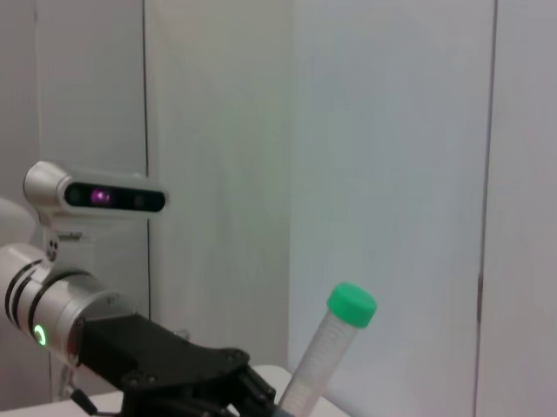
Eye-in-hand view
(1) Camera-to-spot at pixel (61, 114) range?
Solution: around 182.3 cm
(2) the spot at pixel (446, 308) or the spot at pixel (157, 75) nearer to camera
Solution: the spot at pixel (446, 308)
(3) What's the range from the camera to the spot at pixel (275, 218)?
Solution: around 118.3 cm
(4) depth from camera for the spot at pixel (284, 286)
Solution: around 116.9 cm
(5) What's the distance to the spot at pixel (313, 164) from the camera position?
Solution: around 82.2 cm
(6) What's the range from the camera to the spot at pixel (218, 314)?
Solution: around 149.0 cm
